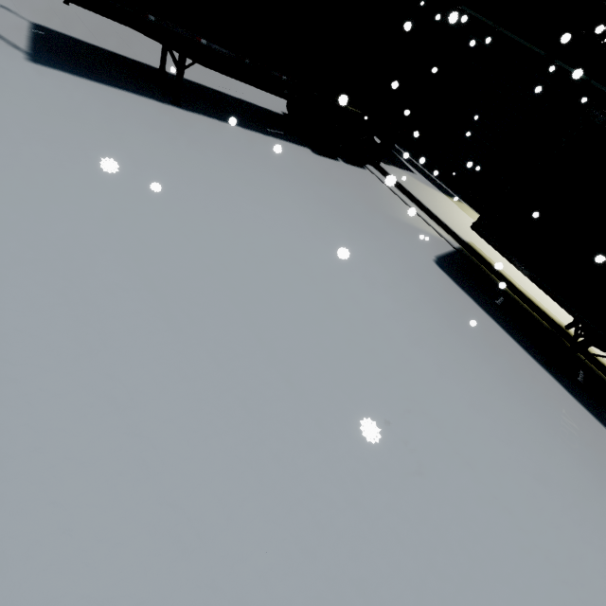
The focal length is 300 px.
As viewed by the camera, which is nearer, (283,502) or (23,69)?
(283,502)

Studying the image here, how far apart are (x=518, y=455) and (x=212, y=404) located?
4708 millimetres

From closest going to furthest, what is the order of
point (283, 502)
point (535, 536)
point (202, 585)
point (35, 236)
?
point (202, 585)
point (283, 502)
point (35, 236)
point (535, 536)

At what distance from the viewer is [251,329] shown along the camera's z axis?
393 cm

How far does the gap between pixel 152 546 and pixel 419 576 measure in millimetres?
2496

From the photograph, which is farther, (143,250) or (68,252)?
(143,250)

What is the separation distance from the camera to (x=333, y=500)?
303cm

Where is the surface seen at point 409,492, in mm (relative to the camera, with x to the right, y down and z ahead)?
(1213, 2161, 3449)

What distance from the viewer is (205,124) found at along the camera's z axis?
23.7 feet

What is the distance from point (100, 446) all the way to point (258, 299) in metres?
2.43

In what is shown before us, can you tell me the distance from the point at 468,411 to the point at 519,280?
6.68m

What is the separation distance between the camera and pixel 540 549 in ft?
12.3

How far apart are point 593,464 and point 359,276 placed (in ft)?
17.5

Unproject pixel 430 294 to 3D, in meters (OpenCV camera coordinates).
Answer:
(2.84, -0.18, 6.76)

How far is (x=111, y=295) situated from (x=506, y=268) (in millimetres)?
10733

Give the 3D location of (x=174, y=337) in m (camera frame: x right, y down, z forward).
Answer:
(-1.43, 0.39, 3.38)

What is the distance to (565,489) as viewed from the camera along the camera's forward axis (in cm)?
467

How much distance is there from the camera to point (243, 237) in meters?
5.07

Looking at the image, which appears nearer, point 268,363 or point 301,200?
point 268,363

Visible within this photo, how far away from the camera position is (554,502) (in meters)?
4.38

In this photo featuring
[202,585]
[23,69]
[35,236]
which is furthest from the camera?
[23,69]

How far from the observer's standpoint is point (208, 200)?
17.5 feet

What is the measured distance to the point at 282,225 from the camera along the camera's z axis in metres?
5.87
